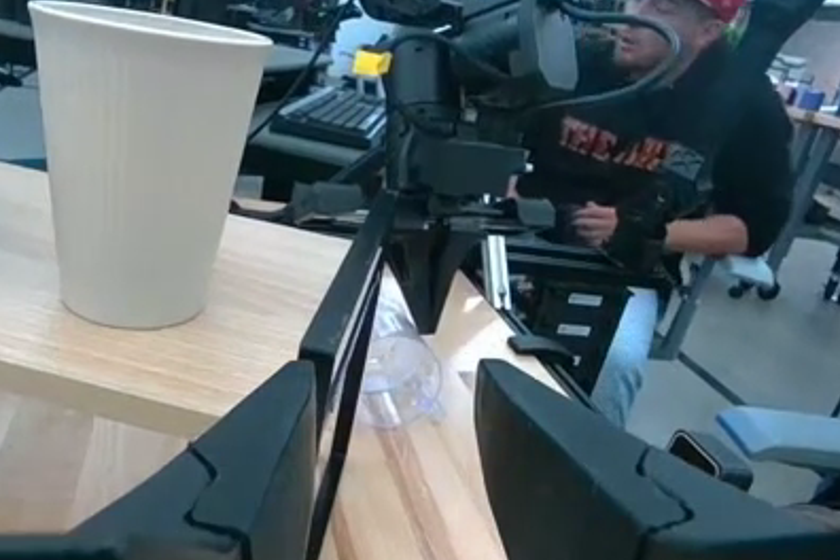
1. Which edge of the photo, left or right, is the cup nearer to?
left
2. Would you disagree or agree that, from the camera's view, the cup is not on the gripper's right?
agree
